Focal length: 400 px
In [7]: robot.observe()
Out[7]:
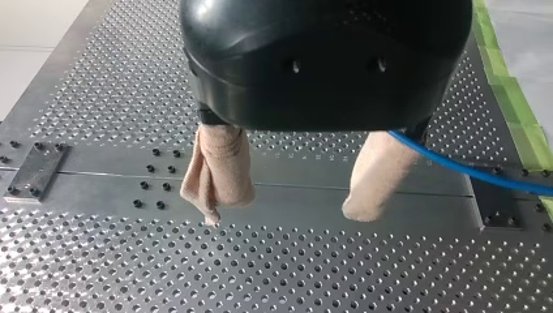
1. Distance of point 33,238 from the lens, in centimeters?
49.3
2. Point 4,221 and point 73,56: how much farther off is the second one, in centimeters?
21.7
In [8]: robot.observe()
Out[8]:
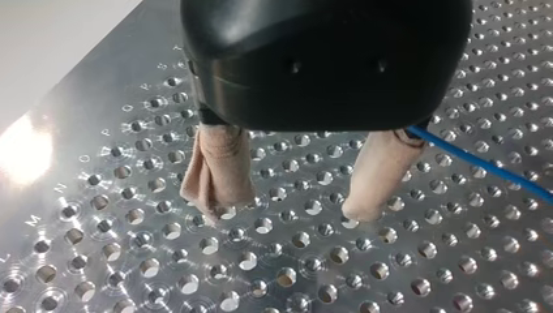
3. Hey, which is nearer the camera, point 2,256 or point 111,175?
point 2,256
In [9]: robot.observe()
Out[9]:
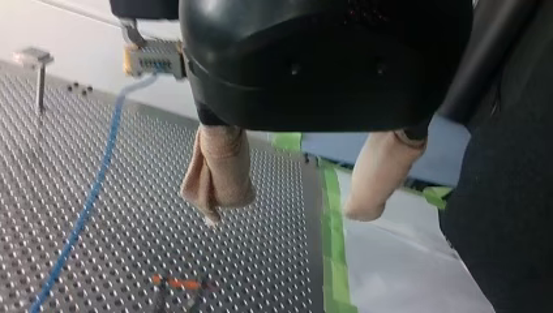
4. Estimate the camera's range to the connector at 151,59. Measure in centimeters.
34.2
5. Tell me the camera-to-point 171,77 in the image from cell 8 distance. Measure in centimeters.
25.4
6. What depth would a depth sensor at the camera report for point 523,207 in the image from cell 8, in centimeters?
21.8
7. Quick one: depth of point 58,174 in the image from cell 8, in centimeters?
20.9
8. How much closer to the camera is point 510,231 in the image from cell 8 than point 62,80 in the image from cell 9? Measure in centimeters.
64.3
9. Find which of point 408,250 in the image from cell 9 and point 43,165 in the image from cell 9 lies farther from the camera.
point 408,250 in the image from cell 9
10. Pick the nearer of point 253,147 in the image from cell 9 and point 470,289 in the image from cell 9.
point 470,289 in the image from cell 9
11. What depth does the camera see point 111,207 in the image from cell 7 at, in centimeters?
52.0
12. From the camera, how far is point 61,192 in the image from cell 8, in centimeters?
20.3
